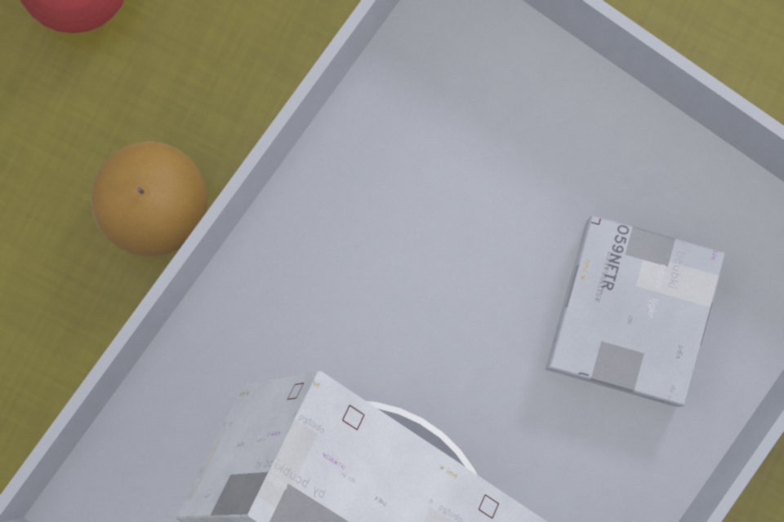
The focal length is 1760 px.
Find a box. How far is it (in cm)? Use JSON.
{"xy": [635, 311], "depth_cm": 93.2}
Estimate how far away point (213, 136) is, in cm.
97.3
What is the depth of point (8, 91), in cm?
97.5
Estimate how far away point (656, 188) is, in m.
0.968
